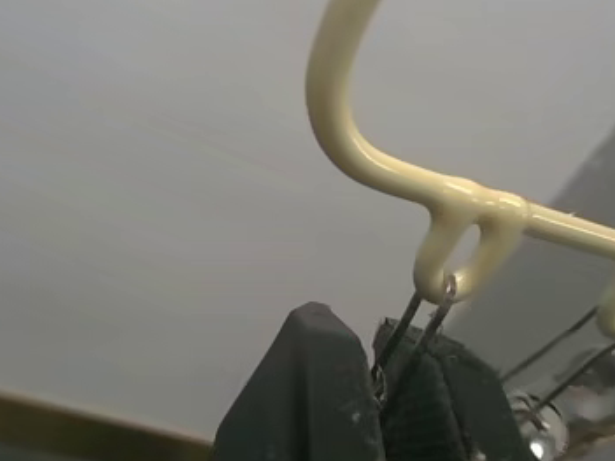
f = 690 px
pixel (591,135) or pixel (501,218) nearer to camera
A: pixel (591,135)
B: pixel (501,218)
B
Tell me the distance from the camera to pixel (477,388).
A: 4.4 cm
B: 7.7 cm
B
depth from camera for pixel (333,351)
A: 4.2 cm
B: 25.0 cm
C: 13.8 cm
D: 7.6 cm
D
Guess how far pixel (332,432) is from the lens.
A: 3.0 cm
B: 6.5 cm
B
